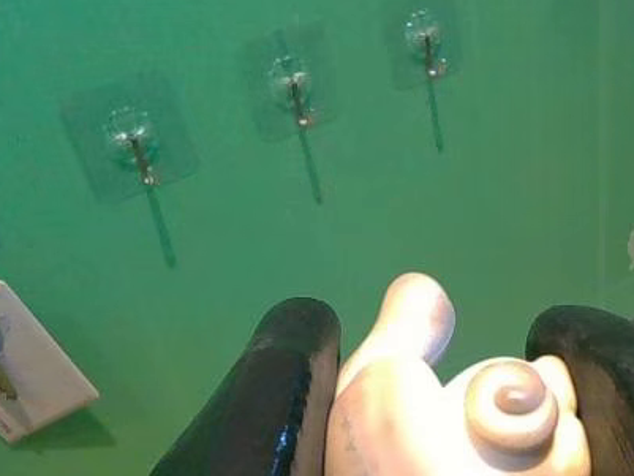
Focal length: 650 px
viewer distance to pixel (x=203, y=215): 35.2 cm.
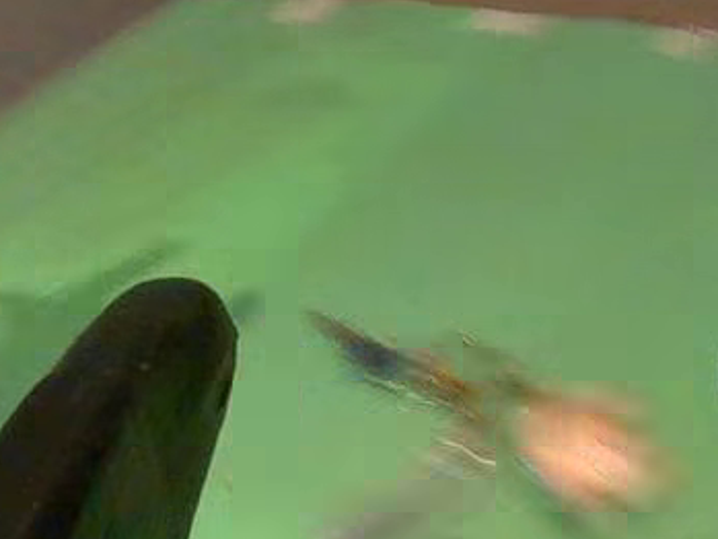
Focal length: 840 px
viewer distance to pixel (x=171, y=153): 46.0 cm.
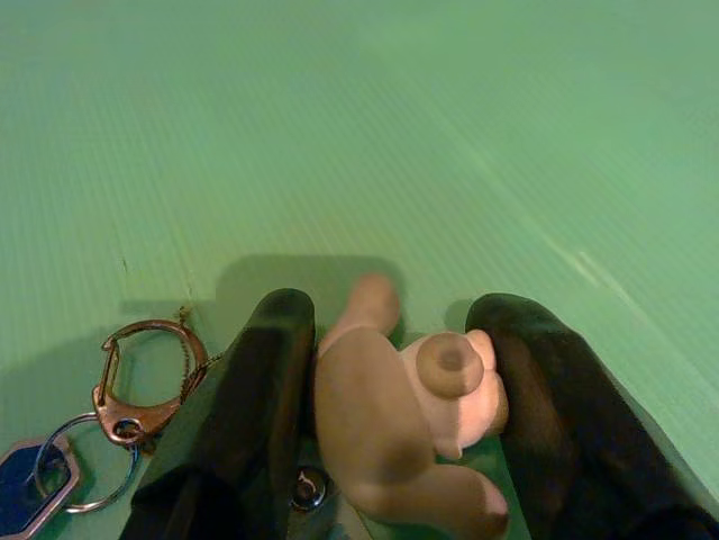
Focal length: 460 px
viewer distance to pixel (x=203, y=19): 17.0 cm.
